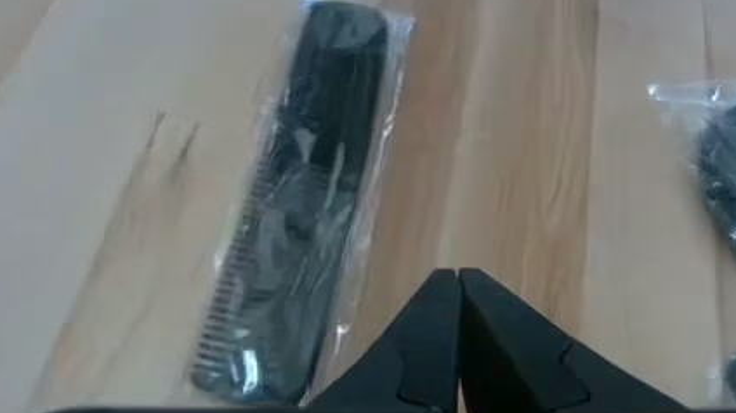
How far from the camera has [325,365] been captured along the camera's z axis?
5.72 inches

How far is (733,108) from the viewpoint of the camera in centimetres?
19.2

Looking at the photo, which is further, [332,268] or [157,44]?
[157,44]

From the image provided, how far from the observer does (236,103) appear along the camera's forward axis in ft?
0.563

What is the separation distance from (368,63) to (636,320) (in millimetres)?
114

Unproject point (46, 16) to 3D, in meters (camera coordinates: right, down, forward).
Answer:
(-0.097, -0.058, 0.176)

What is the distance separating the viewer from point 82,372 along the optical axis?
0.456 ft

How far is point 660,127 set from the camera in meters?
0.186

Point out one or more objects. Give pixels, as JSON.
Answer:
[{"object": "clear packet", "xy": [297, 200]}]

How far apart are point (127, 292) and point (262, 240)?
36mm

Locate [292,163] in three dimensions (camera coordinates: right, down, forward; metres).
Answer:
(-0.022, -0.012, 0.166)

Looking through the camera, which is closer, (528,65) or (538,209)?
(538,209)

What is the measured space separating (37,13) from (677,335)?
0.214 metres

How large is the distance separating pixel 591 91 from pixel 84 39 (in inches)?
6.44

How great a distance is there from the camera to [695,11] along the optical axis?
0.210 m

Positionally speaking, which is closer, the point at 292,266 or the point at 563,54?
the point at 292,266

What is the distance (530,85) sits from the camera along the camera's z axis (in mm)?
187

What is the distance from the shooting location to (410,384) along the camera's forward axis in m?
0.062
